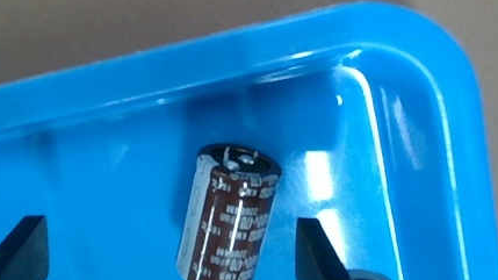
camera-to-capacitor located at (236, 179) distance:
14.7 centimeters
sideways alignment to the capacitor located at (236, 179):
2.2 centimeters right
the capacitor located at (236, 179) vertical misalignment, end effector frame:
2.9 centimeters up
